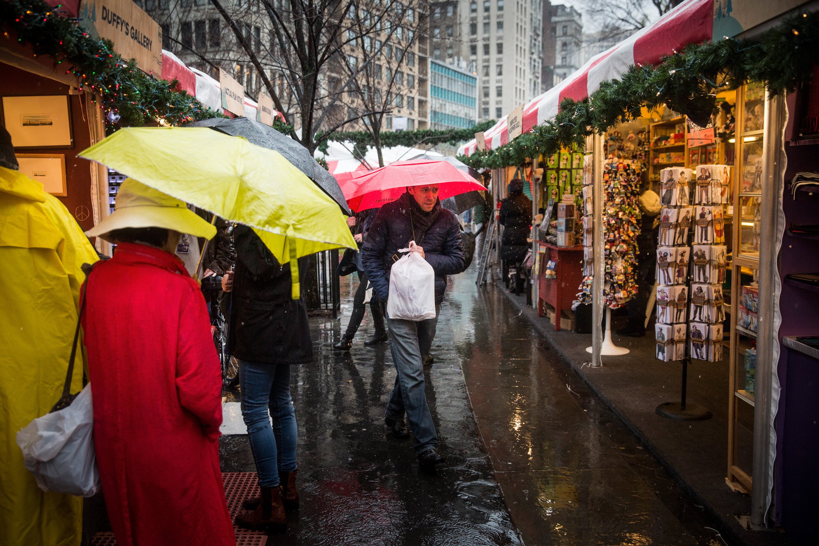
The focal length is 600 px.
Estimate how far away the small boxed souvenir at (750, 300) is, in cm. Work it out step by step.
Endpoints: (749, 285), (749, 310)
True size ≈ 14.6 cm
Size in pixels = 310 - 285 = 25 px
Distance from the camera = focal length × true size / size in pixels = 600 × 14.6 / 25 = 350.4 cm
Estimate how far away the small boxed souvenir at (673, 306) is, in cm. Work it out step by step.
Endpoints: (671, 285), (671, 323)
True size ≈ 31.0 cm
Size in pixels = 323 - 285 = 38 px
Distance from the camera = focal length × true size / size in pixels = 600 × 31.0 / 38 = 489.5 cm
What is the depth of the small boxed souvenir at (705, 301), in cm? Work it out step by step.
Endpoints: (707, 284), (707, 322)
True size ≈ 30.3 cm
Size in pixels = 322 - 284 = 38 px
Distance from the camera = focal length × true size / size in pixels = 600 × 30.3 / 38 = 478.4 cm
